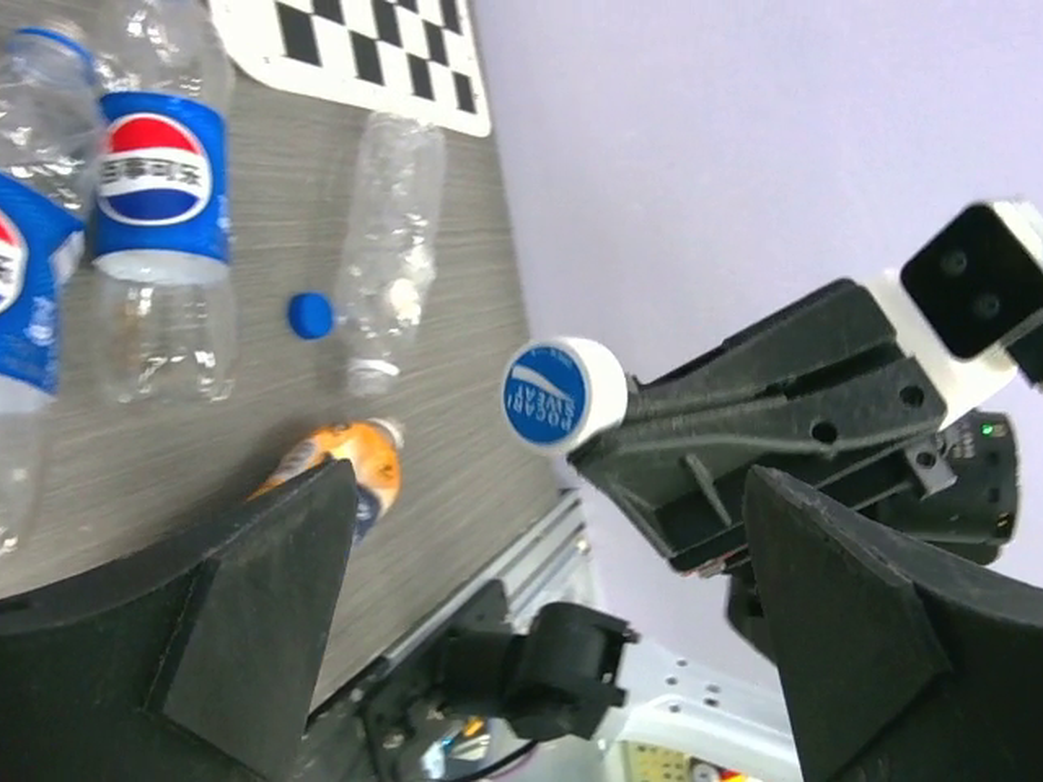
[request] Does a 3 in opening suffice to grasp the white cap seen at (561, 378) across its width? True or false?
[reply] True
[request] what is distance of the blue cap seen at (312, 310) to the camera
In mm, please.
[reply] 452 mm
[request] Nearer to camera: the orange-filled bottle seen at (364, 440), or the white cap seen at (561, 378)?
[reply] The white cap
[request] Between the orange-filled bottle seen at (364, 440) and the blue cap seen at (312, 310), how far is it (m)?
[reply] 0.091 m
